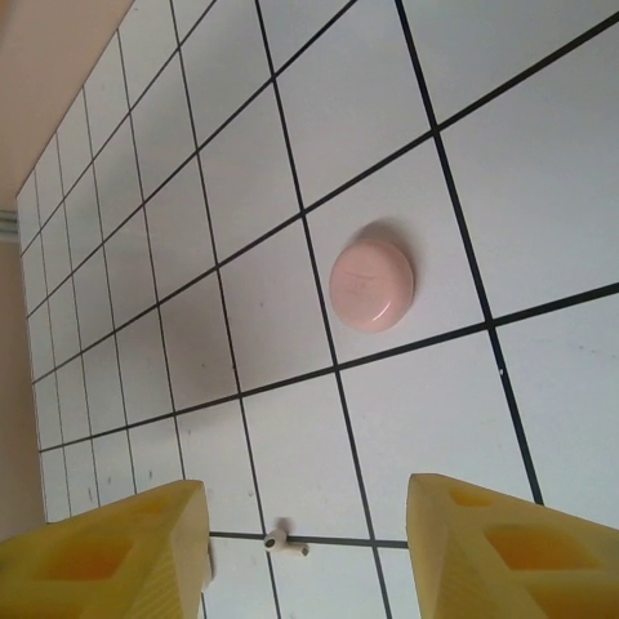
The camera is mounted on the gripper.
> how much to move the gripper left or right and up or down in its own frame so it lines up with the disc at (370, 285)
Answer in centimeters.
3.7 centimeters right / 3.0 centimeters down
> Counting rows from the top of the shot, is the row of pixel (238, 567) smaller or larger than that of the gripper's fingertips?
larger
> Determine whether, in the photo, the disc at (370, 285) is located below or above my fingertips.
above
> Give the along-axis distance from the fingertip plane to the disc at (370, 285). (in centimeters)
17.2 centimeters
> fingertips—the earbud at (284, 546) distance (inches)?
10.6 inches
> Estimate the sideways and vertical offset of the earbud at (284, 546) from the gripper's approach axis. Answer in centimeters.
0.9 centimeters left / 21.3 centimeters down
